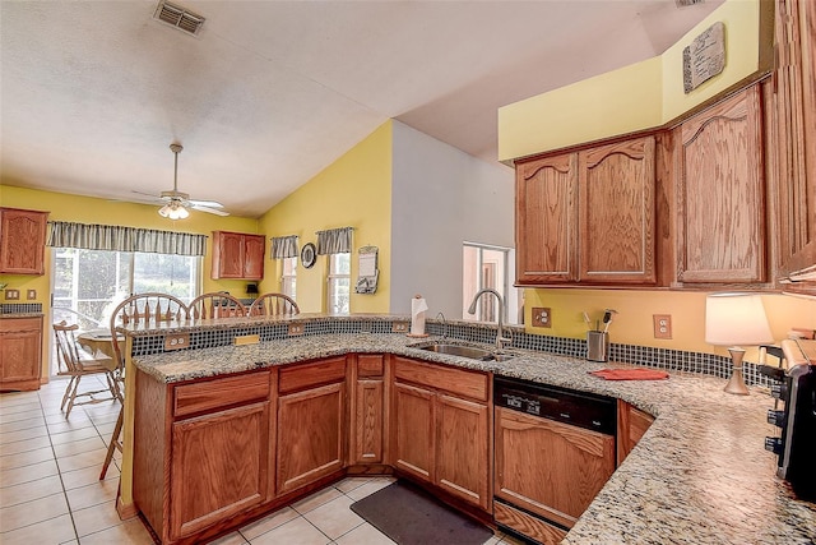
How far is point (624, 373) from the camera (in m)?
1.881
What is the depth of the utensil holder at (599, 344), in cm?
218.2
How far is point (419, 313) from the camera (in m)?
2.955
